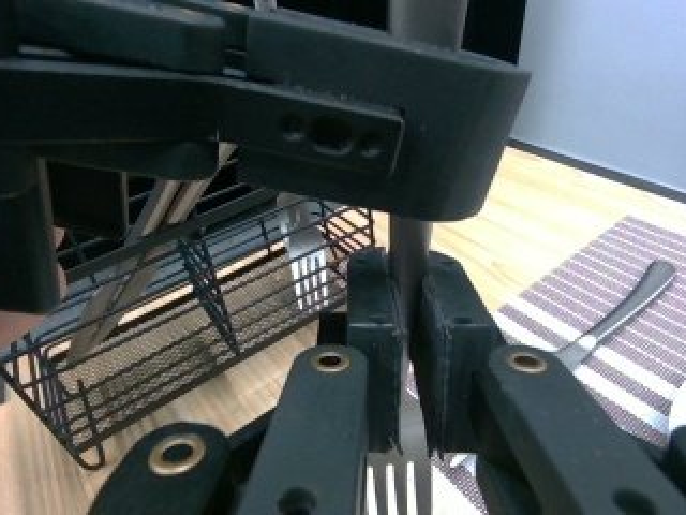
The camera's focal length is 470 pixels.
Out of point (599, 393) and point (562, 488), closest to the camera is point (562, 488).
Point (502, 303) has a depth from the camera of 33 centimeters.
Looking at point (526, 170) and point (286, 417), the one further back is point (526, 170).
